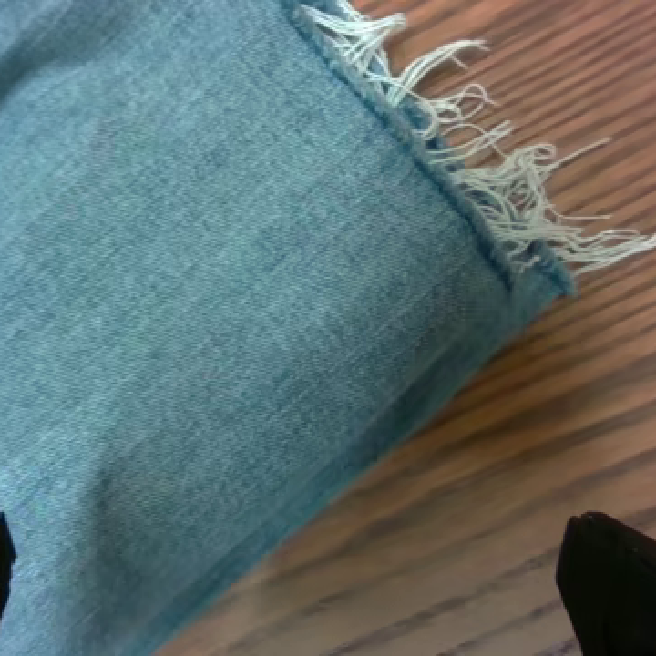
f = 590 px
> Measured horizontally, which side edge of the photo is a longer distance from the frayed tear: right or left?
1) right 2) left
2)
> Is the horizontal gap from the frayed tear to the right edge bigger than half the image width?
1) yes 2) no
2)
